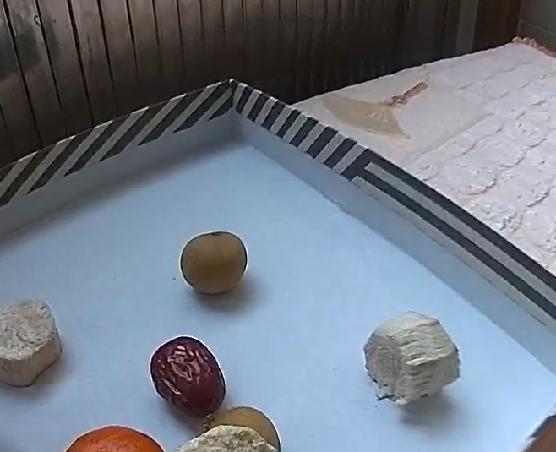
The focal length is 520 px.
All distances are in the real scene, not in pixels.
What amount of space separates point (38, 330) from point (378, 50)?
0.53 metres

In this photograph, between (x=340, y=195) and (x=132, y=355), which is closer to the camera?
(x=132, y=355)

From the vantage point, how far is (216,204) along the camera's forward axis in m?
0.25

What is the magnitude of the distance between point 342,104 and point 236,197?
0.14m

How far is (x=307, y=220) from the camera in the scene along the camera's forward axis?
0.24 metres

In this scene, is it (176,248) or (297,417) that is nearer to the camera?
(297,417)

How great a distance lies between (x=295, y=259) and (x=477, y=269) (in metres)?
0.08

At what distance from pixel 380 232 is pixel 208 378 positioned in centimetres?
11.2

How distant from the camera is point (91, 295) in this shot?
0.659ft

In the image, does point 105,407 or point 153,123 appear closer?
point 105,407

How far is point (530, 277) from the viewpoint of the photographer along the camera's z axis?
0.17 meters

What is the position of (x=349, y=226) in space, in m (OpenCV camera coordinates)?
(0.033, 0.000, 0.237)

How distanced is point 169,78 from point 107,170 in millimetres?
182

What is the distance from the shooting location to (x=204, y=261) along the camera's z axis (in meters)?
0.19

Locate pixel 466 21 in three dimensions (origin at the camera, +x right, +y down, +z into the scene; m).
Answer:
(0.259, -0.289, 0.646)

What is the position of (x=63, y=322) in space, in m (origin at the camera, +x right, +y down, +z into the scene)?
(-0.084, 0.036, 0.189)

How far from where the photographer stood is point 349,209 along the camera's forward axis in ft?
0.80

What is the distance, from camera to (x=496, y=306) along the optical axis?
191 mm

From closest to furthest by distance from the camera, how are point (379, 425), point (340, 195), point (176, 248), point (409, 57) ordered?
point (379, 425)
point (176, 248)
point (340, 195)
point (409, 57)

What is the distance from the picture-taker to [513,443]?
153mm

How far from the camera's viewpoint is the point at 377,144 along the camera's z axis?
306 mm

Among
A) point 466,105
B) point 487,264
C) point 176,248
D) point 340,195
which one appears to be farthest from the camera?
point 466,105

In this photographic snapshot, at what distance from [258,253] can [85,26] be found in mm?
231
